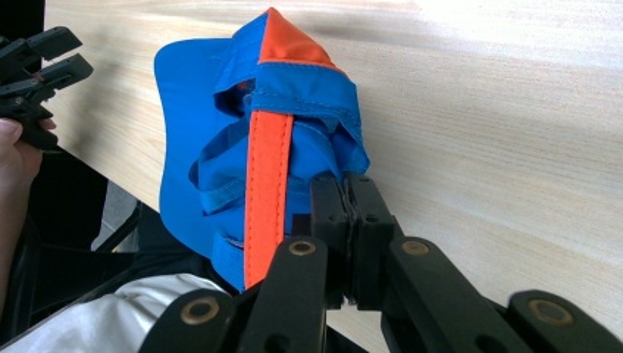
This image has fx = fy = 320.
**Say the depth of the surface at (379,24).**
0.195 metres

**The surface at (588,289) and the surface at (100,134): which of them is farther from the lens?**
The surface at (100,134)

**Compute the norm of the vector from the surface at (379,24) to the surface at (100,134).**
0.368 metres

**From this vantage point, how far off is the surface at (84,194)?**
1.271 metres

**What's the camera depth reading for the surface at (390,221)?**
0.079 metres

